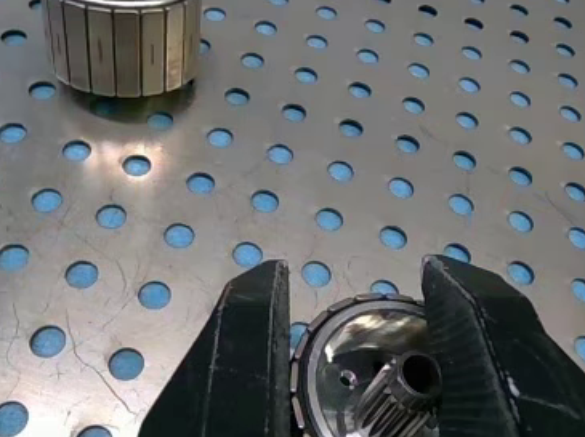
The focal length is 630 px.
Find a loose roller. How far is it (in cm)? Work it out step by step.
Location: (117, 23)
Edges: (44, 23), (199, 23)
Apparent span = 199 − 44 = 155 px
True span ≈ 3.7 cm
Distance = focal length × true span / apparent span = 630 × 3.7 / 155 = 15.0 cm
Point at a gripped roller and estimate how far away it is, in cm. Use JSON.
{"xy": [374, 428], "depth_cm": 8.7}
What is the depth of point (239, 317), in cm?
8.2
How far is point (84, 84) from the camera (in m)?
0.15
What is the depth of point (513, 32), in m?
0.21
